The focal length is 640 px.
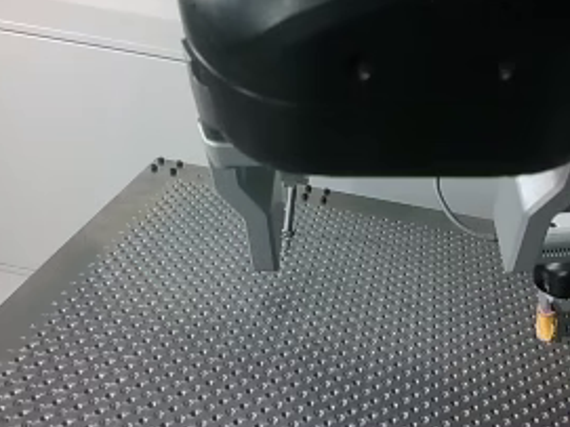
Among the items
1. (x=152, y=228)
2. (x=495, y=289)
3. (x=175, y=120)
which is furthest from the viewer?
(x=175, y=120)

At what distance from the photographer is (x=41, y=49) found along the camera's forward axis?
1523 mm

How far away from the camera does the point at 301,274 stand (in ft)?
2.632

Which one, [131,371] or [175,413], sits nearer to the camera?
[175,413]

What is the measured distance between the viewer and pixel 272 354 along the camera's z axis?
669 mm

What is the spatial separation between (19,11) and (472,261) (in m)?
1.248

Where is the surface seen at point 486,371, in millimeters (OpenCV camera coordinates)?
(217, 170, 670)

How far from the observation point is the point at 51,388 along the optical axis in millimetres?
605

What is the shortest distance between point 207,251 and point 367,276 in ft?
0.681

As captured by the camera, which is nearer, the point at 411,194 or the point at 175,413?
the point at 175,413

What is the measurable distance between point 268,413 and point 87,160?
1.187 metres

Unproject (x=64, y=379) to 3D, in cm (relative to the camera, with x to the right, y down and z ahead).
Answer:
(-20.4, 15.4, 61.5)

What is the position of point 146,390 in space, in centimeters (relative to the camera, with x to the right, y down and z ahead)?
(-12.9, 16.5, 61.2)

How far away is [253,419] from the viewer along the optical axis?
0.588 metres

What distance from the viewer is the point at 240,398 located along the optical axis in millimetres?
610

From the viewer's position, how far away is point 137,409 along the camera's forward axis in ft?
1.936

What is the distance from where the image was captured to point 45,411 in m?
0.581

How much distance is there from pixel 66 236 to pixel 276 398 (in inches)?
50.92

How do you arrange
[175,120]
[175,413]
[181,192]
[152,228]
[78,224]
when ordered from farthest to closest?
[78,224]
[175,120]
[181,192]
[152,228]
[175,413]

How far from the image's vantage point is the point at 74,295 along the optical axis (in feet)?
2.383

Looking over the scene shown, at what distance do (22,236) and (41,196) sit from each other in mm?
151

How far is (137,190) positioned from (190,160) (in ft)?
2.057
